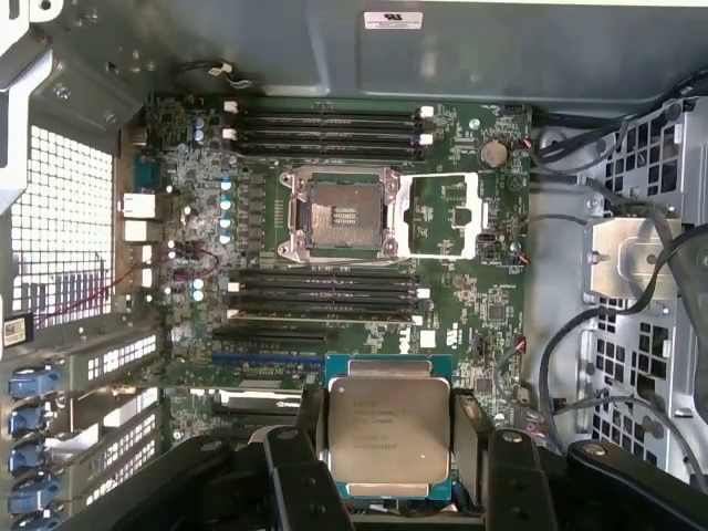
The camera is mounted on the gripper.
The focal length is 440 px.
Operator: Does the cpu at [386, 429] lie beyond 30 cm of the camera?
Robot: Nope
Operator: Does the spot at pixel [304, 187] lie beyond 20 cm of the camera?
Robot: Yep
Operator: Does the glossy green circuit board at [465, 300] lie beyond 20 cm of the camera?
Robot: Yep
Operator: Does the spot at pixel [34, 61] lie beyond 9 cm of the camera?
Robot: Yep
